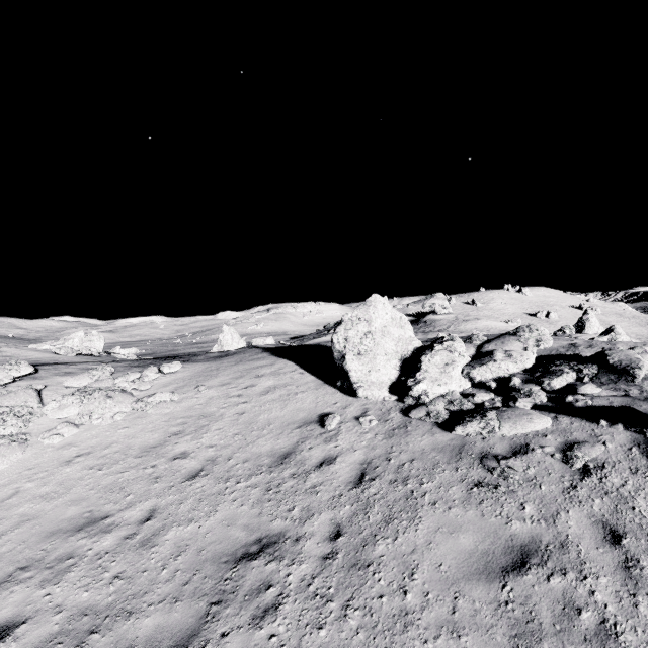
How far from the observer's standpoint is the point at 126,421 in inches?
435

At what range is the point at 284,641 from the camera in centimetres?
428

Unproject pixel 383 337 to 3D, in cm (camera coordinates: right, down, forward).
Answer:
(216, 50, 1180)

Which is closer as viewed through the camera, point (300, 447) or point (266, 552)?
point (266, 552)

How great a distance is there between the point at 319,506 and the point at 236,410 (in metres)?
5.44

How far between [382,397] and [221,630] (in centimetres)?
675

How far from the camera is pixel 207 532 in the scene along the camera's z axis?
20.7 feet

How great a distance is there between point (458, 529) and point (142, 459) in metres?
8.07

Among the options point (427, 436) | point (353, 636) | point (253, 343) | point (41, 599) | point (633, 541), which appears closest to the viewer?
point (353, 636)

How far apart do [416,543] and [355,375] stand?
5.86 meters

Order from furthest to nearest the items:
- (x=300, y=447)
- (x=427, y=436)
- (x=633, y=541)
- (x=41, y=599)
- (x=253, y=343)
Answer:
(x=253, y=343), (x=300, y=447), (x=427, y=436), (x=41, y=599), (x=633, y=541)

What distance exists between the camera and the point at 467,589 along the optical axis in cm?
443

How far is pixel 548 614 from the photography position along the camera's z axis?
398 centimetres

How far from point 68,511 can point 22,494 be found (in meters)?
1.84

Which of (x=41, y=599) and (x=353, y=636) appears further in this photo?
(x=41, y=599)

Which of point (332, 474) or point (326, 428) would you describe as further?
point (326, 428)

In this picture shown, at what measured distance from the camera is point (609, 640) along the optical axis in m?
3.63

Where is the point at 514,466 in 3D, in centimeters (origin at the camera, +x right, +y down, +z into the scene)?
(368, 274, 625)

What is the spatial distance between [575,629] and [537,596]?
0.44m

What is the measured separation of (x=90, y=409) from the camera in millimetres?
11398

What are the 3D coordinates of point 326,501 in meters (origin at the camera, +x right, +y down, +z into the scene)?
(0.05, 3.59, 6.55)

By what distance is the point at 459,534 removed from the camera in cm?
522

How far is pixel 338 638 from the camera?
4215 millimetres
